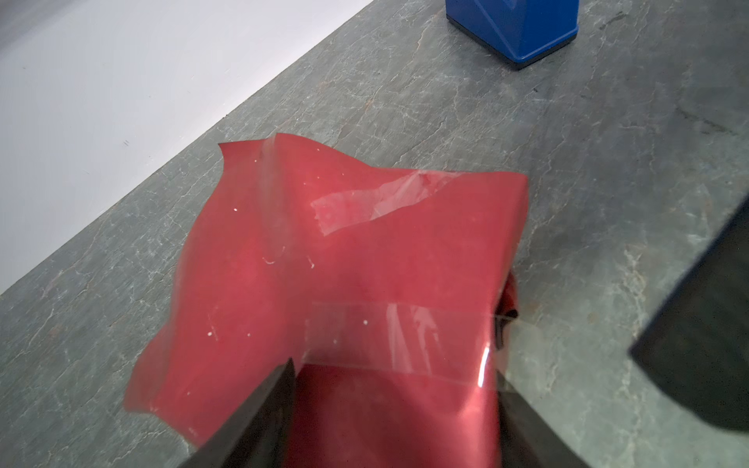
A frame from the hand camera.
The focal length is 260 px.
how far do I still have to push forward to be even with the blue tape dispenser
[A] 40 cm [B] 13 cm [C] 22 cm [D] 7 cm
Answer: C
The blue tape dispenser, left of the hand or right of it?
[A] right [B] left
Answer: A
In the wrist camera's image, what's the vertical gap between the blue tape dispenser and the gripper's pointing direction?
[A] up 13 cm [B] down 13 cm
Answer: A
